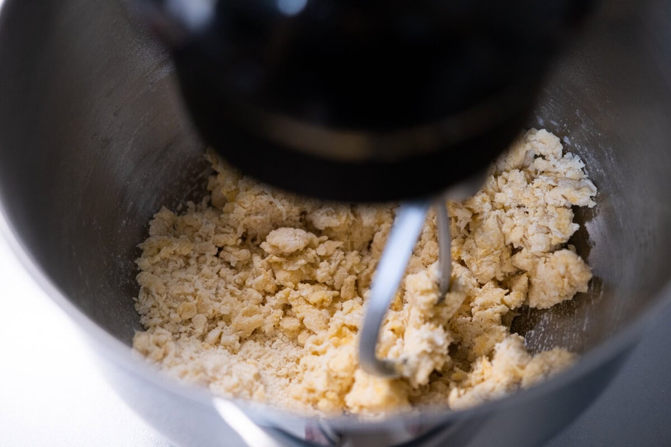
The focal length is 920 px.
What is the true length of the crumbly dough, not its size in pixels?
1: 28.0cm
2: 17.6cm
2: 17.6cm

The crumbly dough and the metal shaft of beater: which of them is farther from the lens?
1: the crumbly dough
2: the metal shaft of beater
1: the crumbly dough

